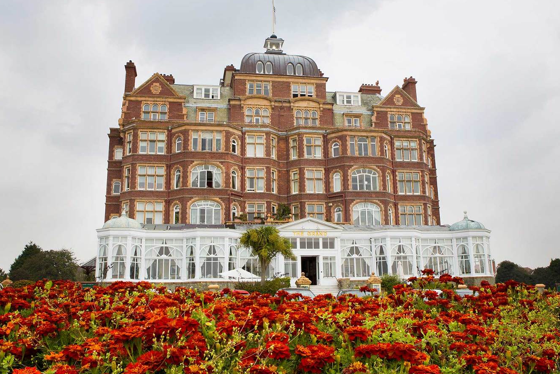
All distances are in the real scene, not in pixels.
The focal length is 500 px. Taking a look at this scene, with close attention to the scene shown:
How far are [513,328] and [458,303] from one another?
300 cm

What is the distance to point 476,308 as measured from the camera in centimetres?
878

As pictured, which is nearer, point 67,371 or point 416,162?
point 67,371

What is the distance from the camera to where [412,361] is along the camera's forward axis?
477 cm

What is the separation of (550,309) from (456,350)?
15.7ft

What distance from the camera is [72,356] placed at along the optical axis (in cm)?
475

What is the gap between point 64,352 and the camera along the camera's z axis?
15.5 feet

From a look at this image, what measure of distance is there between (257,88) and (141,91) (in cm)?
1027

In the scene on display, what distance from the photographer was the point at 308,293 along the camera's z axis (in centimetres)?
1665

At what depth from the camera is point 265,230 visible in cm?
2847

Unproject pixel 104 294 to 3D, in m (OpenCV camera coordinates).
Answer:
(-2.94, 1.80, 8.36)

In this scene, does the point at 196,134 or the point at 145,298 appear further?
the point at 196,134

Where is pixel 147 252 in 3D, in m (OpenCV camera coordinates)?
(-8.96, 4.44, 33.92)

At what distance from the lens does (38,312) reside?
20.5 ft

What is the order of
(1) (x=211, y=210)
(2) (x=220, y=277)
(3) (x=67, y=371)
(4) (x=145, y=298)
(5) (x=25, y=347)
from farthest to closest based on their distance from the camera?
(1) (x=211, y=210)
(2) (x=220, y=277)
(4) (x=145, y=298)
(5) (x=25, y=347)
(3) (x=67, y=371)

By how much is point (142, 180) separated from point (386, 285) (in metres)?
24.1

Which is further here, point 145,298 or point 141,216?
point 141,216

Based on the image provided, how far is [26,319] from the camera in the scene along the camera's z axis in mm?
5727

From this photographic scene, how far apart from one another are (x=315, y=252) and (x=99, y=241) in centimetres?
1458

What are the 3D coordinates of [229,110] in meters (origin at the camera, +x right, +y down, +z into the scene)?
(-4.53, -6.83, 45.24)

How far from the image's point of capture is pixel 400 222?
42682mm

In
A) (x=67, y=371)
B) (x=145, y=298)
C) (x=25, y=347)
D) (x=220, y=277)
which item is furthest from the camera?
(x=220, y=277)

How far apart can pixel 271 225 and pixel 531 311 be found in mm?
24180
